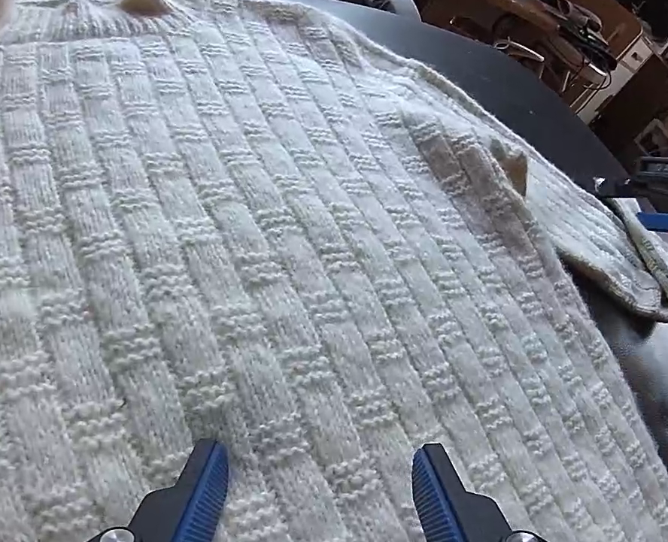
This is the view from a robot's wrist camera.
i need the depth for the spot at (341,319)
159 millimetres.
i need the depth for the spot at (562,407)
181 millimetres.
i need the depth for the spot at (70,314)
118 millimetres.
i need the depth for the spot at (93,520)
88 millimetres.
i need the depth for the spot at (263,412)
127 millimetres.
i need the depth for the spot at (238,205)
172 millimetres.
